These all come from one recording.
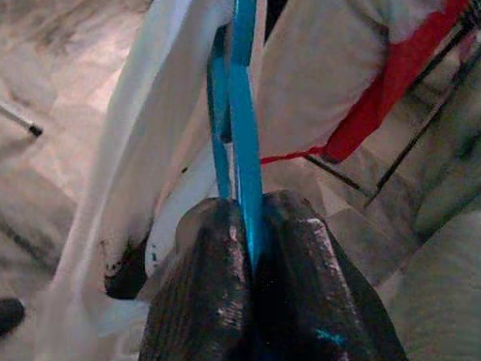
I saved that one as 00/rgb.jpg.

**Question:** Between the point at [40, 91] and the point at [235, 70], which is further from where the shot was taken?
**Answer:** point at [40, 91]

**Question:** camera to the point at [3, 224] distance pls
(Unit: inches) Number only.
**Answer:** 31.6

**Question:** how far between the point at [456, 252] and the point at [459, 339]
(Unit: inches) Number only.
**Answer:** 6.4

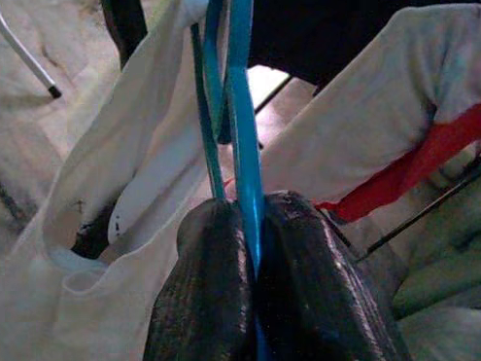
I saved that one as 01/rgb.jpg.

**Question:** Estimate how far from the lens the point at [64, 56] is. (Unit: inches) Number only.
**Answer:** 40.1

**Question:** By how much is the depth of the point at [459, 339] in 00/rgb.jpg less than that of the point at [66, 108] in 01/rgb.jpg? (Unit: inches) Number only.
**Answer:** 17.0

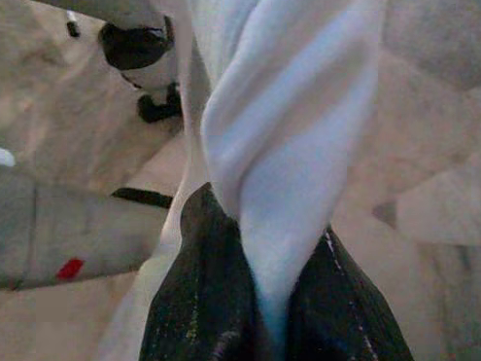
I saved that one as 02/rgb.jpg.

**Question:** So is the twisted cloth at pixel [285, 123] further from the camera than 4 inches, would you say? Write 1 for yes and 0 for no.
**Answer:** 0

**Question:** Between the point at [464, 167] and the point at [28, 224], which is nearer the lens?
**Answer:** point at [28, 224]

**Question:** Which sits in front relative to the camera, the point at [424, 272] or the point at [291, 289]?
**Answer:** point at [291, 289]

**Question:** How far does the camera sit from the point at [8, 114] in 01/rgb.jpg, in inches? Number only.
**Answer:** 33.6

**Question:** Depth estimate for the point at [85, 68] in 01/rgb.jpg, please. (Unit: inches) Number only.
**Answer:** 40.7

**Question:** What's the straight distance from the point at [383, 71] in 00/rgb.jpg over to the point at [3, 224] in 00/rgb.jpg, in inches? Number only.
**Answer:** 32.4

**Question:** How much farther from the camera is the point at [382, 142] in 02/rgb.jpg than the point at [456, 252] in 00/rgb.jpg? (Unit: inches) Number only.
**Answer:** 5.1

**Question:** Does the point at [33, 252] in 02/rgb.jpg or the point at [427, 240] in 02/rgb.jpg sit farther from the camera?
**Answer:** point at [427, 240] in 02/rgb.jpg

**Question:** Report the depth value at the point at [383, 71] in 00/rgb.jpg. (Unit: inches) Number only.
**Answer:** 27.1

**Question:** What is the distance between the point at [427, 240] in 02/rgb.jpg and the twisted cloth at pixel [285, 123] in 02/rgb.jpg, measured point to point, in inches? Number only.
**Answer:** 29.2

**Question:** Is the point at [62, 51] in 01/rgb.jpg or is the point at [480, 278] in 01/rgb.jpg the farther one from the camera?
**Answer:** point at [62, 51] in 01/rgb.jpg

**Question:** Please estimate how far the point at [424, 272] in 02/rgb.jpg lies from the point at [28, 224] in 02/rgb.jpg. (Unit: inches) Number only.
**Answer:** 26.3

